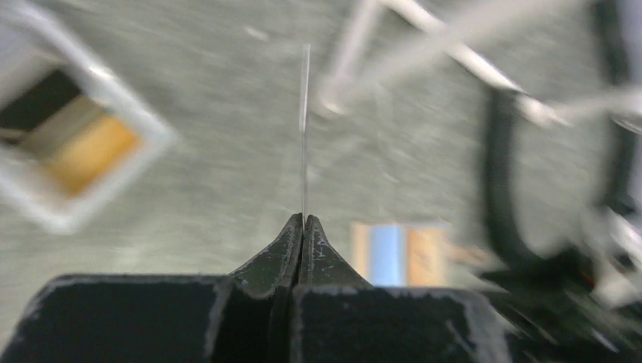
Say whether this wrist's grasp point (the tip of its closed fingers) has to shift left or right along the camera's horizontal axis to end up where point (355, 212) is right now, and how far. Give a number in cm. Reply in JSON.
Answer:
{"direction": "right", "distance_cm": 5.4}

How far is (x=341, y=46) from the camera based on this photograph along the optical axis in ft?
1.429

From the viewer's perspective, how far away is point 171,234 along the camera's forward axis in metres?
0.356

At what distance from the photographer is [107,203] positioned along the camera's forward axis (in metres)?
0.333

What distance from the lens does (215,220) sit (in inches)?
14.73

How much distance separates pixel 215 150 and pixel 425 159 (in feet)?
0.993

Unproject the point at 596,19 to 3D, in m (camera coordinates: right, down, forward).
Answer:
(0.543, -0.323, 0.635)

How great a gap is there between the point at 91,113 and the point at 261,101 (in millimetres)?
176

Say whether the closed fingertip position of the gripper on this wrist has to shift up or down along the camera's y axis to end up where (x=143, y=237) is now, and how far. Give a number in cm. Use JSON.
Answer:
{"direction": "down", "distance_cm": 4.0}

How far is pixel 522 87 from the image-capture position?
57.6 centimetres

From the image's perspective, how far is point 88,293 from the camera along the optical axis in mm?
33

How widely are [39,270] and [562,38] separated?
0.878m

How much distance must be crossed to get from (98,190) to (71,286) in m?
0.357

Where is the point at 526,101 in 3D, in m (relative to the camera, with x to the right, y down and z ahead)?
(0.342, -0.136, 0.536)

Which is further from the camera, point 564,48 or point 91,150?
point 564,48

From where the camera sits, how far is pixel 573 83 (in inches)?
24.92

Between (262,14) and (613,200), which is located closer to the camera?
(262,14)

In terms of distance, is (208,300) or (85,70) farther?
(85,70)

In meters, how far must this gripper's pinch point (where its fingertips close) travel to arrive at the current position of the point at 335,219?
0.287

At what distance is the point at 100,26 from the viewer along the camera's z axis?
331 mm

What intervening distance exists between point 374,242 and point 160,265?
0.262 m

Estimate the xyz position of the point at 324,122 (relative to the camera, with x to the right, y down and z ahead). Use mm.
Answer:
(6, -80, 427)

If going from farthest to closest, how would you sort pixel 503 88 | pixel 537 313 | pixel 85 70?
pixel 503 88
pixel 537 313
pixel 85 70

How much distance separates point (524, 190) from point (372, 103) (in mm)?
338

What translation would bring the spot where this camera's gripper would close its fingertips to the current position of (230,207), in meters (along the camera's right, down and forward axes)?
(-0.098, 0.011, 0.231)

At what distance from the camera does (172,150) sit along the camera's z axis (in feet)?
1.171

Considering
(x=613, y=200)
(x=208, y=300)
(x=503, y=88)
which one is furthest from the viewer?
(x=613, y=200)
